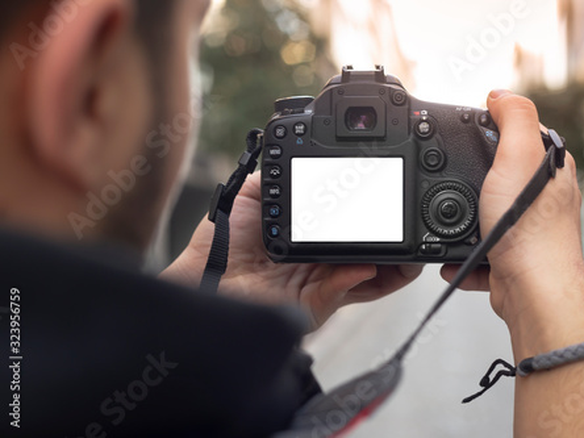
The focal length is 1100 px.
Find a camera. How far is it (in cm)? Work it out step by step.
Location: (372, 174)
Edge pixels: (262, 179), (488, 169)
Span in the image = √((488 - 262)² + (179 - 169)²) = 226 px
True span ≈ 13.5 cm
Depth = focal length × true span / span in the image = 1100 × 13.5 / 226 = 65.7 cm
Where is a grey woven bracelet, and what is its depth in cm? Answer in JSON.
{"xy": [549, 361], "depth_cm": 54.5}
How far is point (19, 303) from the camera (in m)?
0.40
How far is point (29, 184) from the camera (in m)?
0.38
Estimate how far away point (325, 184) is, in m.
0.64
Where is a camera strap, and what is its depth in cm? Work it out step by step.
Location: (388, 374)
Edge pixels: (275, 437), (564, 155)
Span in the image = √((564 - 275)² + (437 - 155)²) = 404 px
True span ≈ 17.9 cm
Depth = focal length × true span / span in the image = 1100 × 17.9 / 404 = 48.7 cm
